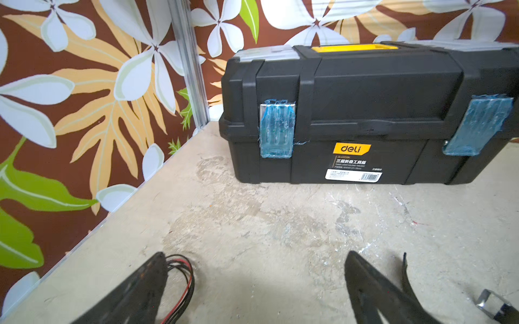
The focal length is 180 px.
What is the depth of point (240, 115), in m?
0.246
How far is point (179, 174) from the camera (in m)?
0.356
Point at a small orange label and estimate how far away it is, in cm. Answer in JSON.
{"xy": [352, 149], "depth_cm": 26.5}
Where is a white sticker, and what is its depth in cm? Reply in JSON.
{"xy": [334, 174], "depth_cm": 29.5}
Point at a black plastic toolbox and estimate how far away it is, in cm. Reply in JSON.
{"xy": [382, 101], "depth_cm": 22.7}
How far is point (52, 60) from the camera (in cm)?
24.1
